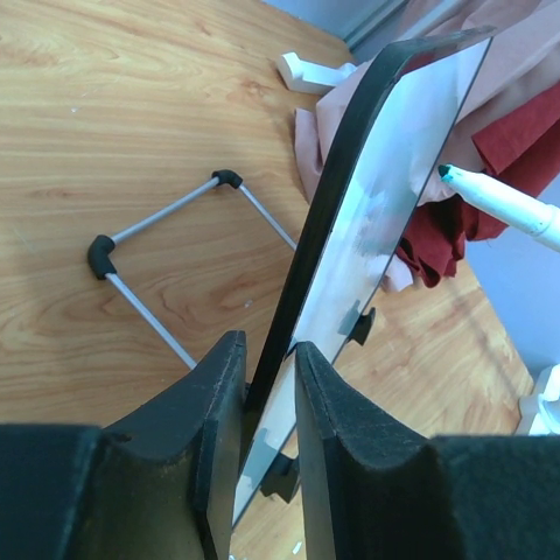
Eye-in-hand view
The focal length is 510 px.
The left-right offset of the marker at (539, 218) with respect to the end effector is 0.07 metres to the right.
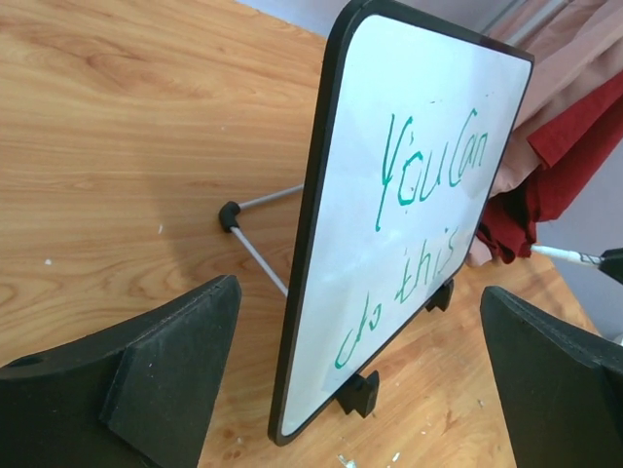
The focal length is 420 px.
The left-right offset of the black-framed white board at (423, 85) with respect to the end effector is 0.03 metres to the right.
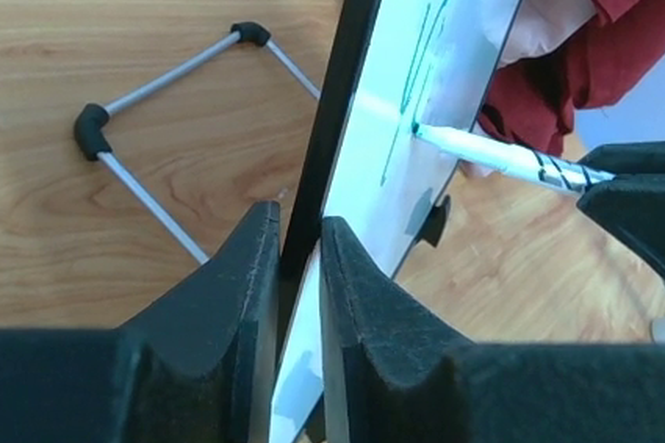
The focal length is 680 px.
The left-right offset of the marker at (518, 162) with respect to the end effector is 0.06 metres to the right.
